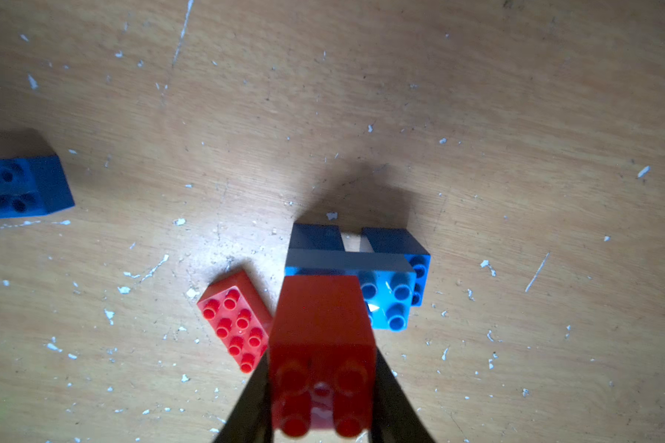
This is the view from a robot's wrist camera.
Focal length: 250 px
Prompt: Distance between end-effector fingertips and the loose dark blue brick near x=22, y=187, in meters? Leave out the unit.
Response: 0.184

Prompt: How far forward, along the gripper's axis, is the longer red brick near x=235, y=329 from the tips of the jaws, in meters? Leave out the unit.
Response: 0.059

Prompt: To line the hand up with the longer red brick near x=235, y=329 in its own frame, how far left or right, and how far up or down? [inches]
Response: left by 2.1, then down by 2.1

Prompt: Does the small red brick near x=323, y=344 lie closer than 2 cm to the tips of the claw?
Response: no

